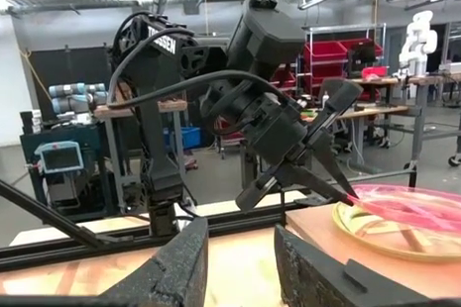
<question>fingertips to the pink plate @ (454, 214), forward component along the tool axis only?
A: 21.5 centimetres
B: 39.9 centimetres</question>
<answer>A</answer>
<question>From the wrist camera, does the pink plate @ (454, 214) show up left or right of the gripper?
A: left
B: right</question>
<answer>B</answer>
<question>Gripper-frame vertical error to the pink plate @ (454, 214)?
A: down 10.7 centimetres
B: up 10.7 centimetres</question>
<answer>A</answer>
